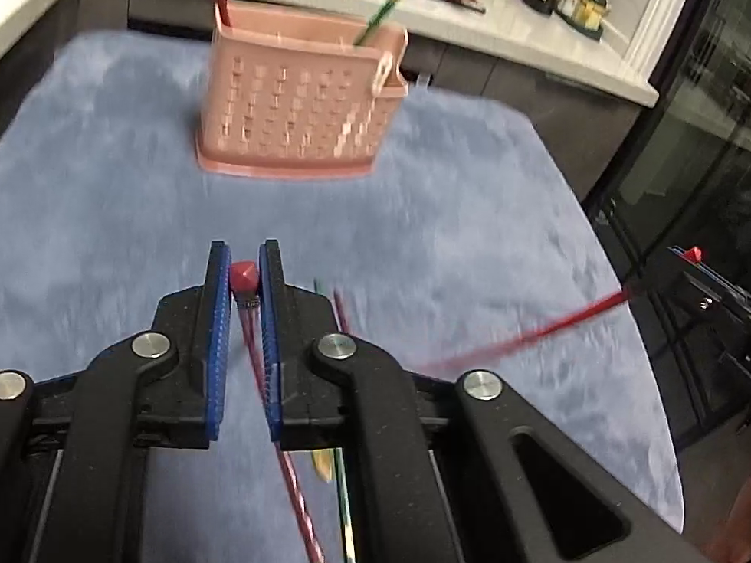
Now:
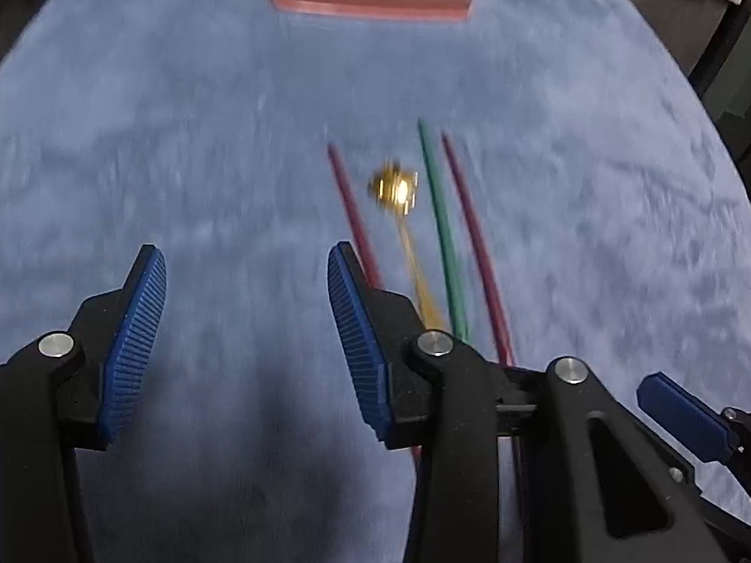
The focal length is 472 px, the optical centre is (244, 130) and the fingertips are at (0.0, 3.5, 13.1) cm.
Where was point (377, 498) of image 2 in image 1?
out of view
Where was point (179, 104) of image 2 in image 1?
[118, 265]
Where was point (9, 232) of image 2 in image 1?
out of view
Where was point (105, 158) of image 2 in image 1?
[58, 309]
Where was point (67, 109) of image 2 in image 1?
[23, 259]
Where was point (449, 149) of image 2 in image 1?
[339, 305]
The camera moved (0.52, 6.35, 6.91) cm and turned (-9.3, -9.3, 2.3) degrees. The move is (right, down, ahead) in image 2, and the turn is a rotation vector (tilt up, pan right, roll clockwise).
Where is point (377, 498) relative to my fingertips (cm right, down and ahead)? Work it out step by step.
In image 1: out of view, so can't triangulate
Estimated depth: about 15.2 cm
Right of the camera: about 5.7 cm
Down from the camera: about 16.0 cm
From the fingertips = (right, down, depth) - fingertips = (5.7, 16.0, 15.2) - (0.0, 3.5, 13.1) = (5.7, 12.5, 2.1) cm
Between the fingers? no
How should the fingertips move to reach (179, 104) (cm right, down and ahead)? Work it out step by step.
In image 1: (118, 265)
Lens distortion: too large to triangulate
Estimated depth: about 30.5 cm
Right of the camera = (x - centre x) * depth / focal length = (179 - 244) * 30.5 / 472 = -4.2 cm
Down from the camera = (y - centre y) * depth / focal length = (104 - 130) * 30.5 / 472 = -1.7 cm
From the fingertips = (right, down, depth) - fingertips = (-4.2, -1.7, 30.5) - (0.0, 3.5, 13.1) = (-4.2, -5.2, 17.4) cm
Between the fingers? no
